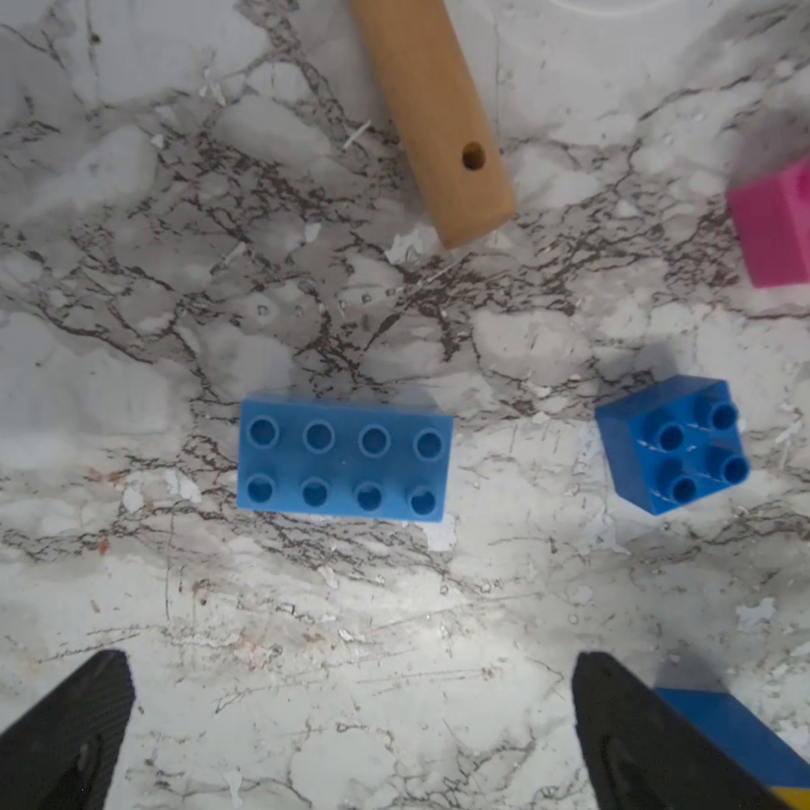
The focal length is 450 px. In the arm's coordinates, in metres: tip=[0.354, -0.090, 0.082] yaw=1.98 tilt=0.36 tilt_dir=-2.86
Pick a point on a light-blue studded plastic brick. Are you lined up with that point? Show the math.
Light-blue studded plastic brick: at (333, 460)
Spot straight below the gripper: (336, 540)
Gap right in the image ≈ -0.001 m
Gap up in the image ≈ 0.032 m
Image right, in the arm's axes = (cos(yaw), sin(yaw)) = (cos(1.98), sin(1.98)) = (-0.398, 0.917)
Image up, in the arm's axes = (-sin(yaw), cos(yaw)) = (-0.917, -0.398)
Move = gap right × image right + gap up × image up = -0.001 × (-0.398, 0.917) + 0.032 × (-0.917, -0.398) = (-0.029, -0.014) m
New position = tip + move = (0.354, -0.090) + (-0.029, -0.014) = (0.325, -0.104) m
Distance to move = √((-0.029)² + (-0.014)²) = 0.032 m
Lined up (within 0.02 m)? 0.032 ≥ 0.02, so no
